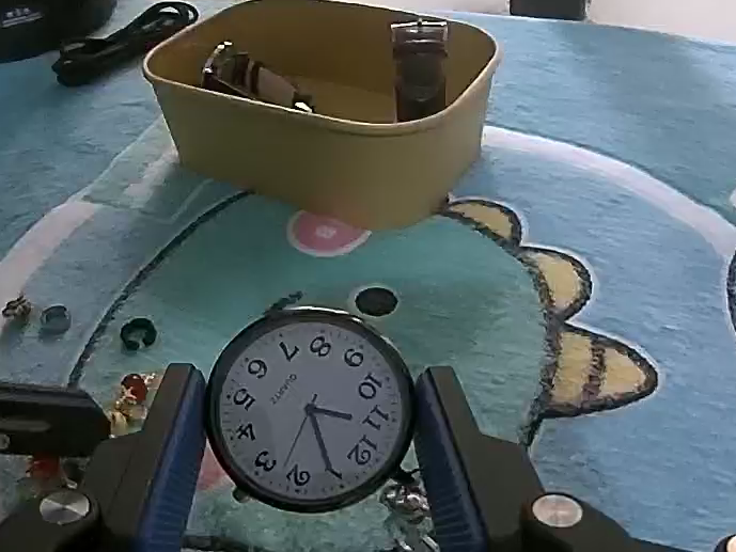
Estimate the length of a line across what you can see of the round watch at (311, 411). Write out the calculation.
True span: about 3.9 cm
Edges: (311, 306), (311, 513)
Span in the image = 513 - 306 = 207 px
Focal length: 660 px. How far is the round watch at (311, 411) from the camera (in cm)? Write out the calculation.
Distance from the camera = focal length * true span / span in the image = 660 * 3.9 / 207 = 12.4 cm
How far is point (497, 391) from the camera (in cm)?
20.4
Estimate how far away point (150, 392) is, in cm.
21.8
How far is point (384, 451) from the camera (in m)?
0.112
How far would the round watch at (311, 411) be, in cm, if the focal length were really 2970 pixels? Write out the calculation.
Distance from the camera = focal length * true span / span in the image = 2970 * 3.9 / 207 = 56.0 cm
